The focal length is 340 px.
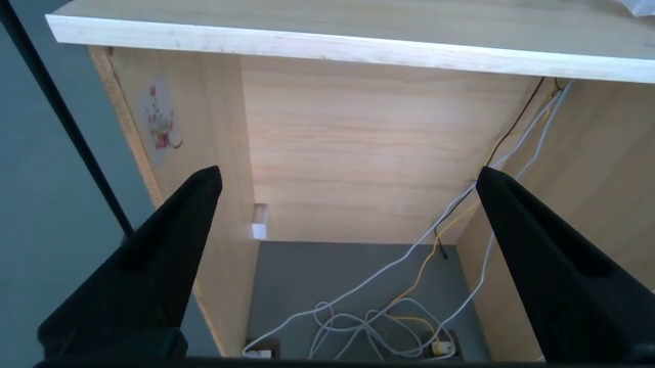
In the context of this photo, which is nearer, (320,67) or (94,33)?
(94,33)

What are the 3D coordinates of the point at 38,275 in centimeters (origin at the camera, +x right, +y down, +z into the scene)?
(-94.6, 26.7, 109.0)

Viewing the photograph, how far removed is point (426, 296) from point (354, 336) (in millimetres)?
296

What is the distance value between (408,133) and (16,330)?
128.6 centimetres

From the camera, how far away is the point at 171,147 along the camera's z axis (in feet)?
1.149

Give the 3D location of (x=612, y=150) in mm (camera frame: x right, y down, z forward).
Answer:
(589, -88, 716)

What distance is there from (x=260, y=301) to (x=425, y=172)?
688mm

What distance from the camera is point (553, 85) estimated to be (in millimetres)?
830

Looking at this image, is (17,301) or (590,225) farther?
(17,301)

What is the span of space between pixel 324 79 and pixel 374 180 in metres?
0.383

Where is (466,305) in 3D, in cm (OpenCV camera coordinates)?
(47.2, 39.6, 119.5)

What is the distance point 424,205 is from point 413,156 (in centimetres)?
24.1

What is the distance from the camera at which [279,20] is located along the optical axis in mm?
210

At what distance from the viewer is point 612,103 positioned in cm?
71.8

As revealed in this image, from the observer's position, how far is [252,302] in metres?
1.142

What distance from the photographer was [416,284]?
122.8 centimetres

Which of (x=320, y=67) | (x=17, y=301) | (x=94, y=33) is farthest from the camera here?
(x=17, y=301)

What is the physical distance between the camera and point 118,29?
0.195 meters

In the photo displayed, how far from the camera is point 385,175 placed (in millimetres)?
1063

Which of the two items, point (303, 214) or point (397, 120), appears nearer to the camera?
point (397, 120)

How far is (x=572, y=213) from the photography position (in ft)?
2.657

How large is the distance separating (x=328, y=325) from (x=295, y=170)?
0.520 m

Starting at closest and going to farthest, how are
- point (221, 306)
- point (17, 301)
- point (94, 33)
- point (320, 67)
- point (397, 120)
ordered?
1. point (94, 33)
2. point (221, 306)
3. point (320, 67)
4. point (397, 120)
5. point (17, 301)
